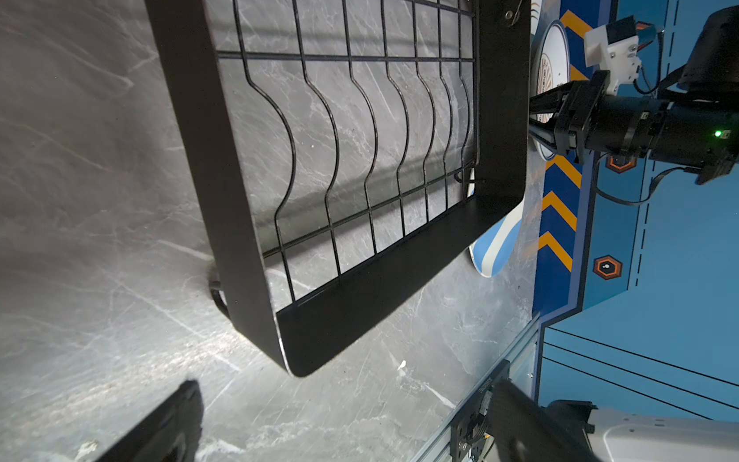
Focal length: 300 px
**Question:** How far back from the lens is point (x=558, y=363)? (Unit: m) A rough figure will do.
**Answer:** Around 0.71 metres

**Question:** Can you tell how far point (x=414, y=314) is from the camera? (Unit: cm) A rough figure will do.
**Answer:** Around 32 centimetres

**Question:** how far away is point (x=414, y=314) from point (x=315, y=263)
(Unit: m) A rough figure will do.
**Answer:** Around 0.15 metres

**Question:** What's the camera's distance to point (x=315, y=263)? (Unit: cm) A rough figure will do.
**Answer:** Around 20 centimetres

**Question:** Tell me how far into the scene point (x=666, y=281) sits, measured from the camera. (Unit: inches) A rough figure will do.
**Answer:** Around 23 inches

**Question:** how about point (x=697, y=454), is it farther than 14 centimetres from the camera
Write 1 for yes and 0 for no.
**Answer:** 1

